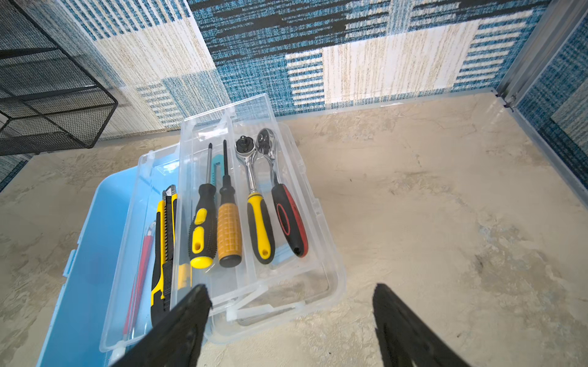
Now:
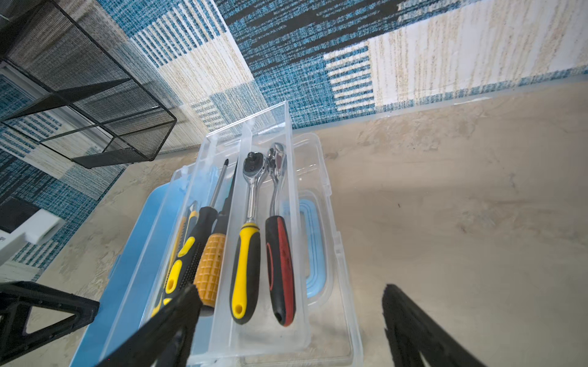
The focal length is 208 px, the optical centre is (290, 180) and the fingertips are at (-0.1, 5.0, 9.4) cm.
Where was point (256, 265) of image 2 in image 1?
[268, 222]
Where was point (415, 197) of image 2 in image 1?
[360, 173]
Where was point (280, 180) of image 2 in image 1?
[275, 158]
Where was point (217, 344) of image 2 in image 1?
[251, 279]
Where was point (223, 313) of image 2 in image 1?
[249, 259]
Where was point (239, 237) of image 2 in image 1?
[248, 204]
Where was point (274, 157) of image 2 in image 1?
[266, 140]
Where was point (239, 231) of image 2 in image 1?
[247, 200]
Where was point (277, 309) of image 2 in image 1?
[294, 246]
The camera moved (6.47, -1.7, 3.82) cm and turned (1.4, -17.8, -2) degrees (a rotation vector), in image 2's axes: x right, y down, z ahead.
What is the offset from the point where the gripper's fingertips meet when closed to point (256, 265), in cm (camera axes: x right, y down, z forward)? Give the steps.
In image 1: (268, 222)
Lens distortion: small
With the camera's turn undone = (268, 222) rotated by (-1.4, 17.8, 2) degrees = (332, 228)
Parallax in x = 332 - 256 = 76 px
Pixels from centre = 332 - 290 = 42 px
Depth = (focal length * move right - pixels from centre * move ahead) / parallax = (208 * 6.47 - 42 * 3.82) / 76 = (1345.76 - 160.44) / 76 = 1185.32 / 76 = 15.6 cm
Right of the camera: about -2.6 cm
Down from the camera: about 6.0 cm
From the fingertips = (right, down, depth) - fingertips = (-2.6, 6.0, 15.6) - (-0.1, 5.0, 9.4) = (-2.5, 1.0, 6.2) cm
Is that point where the fingertips would close? no
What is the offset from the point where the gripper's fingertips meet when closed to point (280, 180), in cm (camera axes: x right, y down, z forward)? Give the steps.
In image 1: (275, 158)
Lens distortion: small
With the camera's turn undone = (275, 158) rotated by (-1.4, 17.8, 2) degrees = (341, 163)
Parallax in x = 341 - 280 = 61 px
Pixels from centre = 341 - 290 = 51 px
Depth = (focal length * move right - pixels from centre * move ahead) / parallax = (208 * 6.47 - 51 * 3.82) / 61 = (1345.76 - 194.82) / 61 = 1150.94 / 61 = 18.9 cm
Right of the camera = (x - centre x) * depth / focal length = (280 - 290) * 18.9 / 208 = -0.9 cm
Down from the camera = (y - centre y) * depth / focal length = (180 - 180) * 18.9 / 208 = 0.0 cm
From the fingertips = (right, down, depth) - fingertips = (-0.9, 0.0, 18.9) - (-0.1, 5.0, 9.4) = (-0.8, -5.0, 9.5) cm
Is that point where the fingertips would close? no
